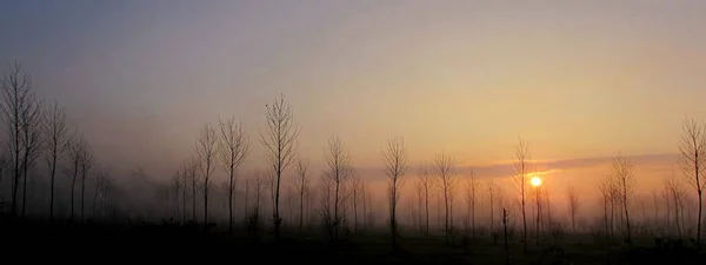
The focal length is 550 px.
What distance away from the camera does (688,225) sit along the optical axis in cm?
7275

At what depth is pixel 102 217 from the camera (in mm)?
64125

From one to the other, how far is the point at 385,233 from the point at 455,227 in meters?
10.8

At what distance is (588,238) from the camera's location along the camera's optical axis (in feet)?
178

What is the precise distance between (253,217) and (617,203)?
34.5m

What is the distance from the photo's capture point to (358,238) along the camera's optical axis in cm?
4309

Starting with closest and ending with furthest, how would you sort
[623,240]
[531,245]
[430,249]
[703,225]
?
[430,249] < [531,245] < [623,240] < [703,225]

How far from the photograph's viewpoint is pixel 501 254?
108 ft

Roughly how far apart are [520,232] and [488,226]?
14674 mm

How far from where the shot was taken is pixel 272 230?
47812 mm

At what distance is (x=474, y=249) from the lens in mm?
36906

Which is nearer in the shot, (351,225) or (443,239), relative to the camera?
(443,239)

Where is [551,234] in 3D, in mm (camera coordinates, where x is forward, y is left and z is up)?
(57250, -20705, -10690)

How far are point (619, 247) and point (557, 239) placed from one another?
11.2 metres

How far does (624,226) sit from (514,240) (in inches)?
1059

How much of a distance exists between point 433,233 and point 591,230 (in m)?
19.9

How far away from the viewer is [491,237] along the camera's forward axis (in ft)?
174

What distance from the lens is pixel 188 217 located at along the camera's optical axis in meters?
71.9

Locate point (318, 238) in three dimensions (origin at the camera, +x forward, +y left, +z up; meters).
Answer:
(41.12, 2.60, -7.94)

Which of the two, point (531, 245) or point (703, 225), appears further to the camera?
point (703, 225)

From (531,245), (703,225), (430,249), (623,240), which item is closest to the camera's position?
(430,249)

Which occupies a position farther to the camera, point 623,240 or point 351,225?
point 351,225

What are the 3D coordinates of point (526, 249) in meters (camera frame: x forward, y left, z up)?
(37.06, -11.73, -7.88)
